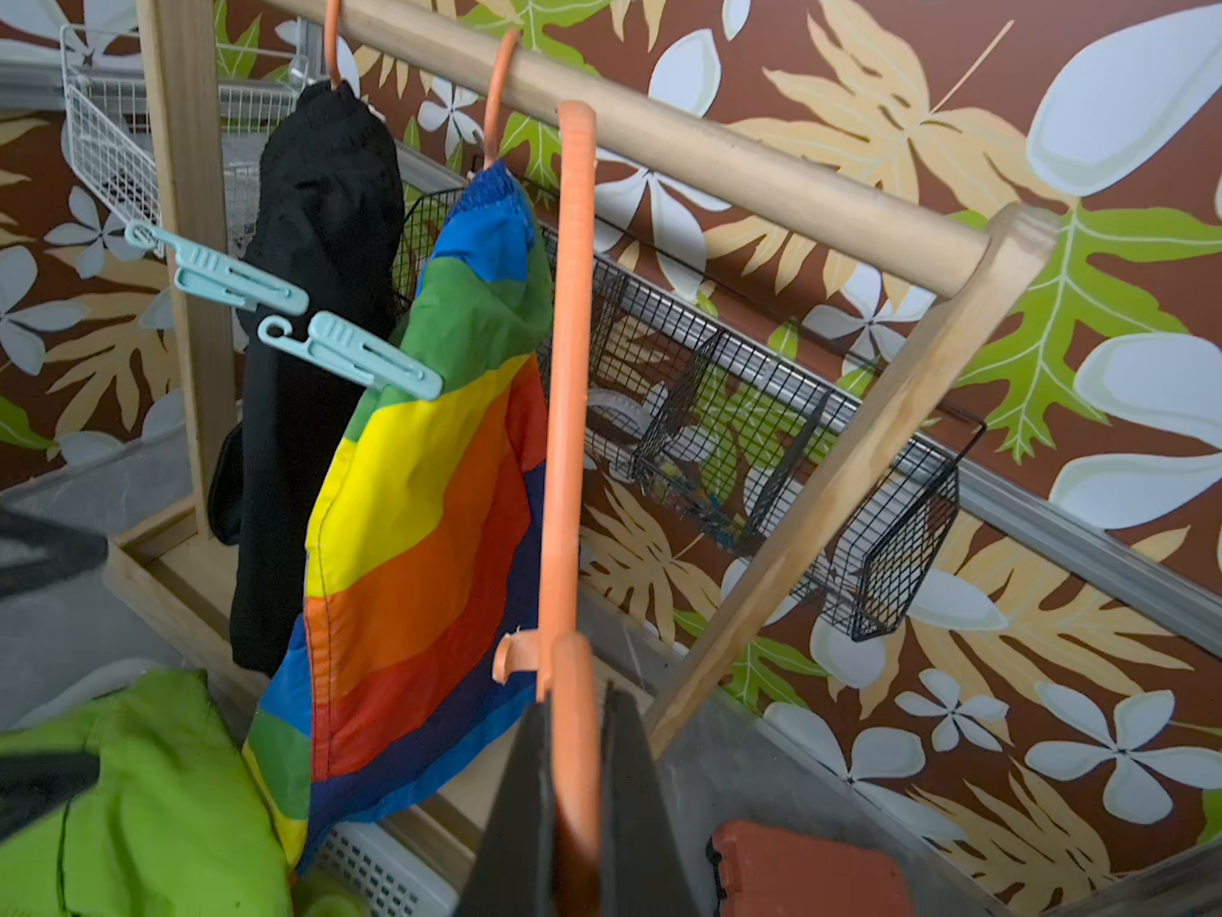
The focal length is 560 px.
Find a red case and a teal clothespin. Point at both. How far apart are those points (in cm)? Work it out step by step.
Red case: pixel (786, 873), depth ≈ 51.9 cm
Teal clothespin: pixel (346, 349), depth ≈ 23.3 cm
Difference in the image plane ≈ 51.8 cm
Depth difference = 51.9 − 23.3 = 28.6 cm
Distance = √(difference in the image plane² + depth difference²) = √(51.8² + 28.6²) = 59.2 cm
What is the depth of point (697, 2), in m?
0.488
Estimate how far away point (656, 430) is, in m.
0.605
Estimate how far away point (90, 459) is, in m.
0.753
